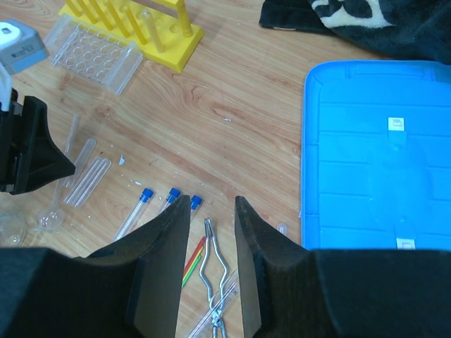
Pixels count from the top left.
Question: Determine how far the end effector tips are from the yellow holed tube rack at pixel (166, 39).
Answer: 35.0 cm

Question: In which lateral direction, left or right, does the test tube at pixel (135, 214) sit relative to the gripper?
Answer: Left

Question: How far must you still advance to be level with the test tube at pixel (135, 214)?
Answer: 10.6 cm

